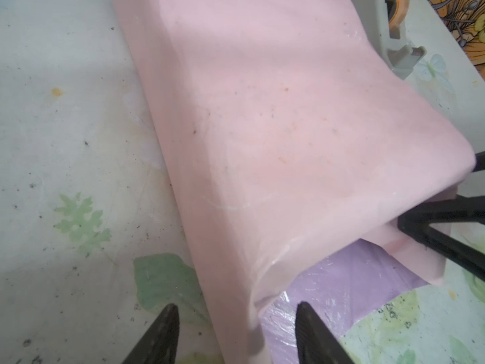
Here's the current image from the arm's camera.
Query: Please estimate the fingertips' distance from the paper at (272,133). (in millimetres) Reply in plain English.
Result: The paper at (272,133) lies roughly 73 millimetres from the fingertips.
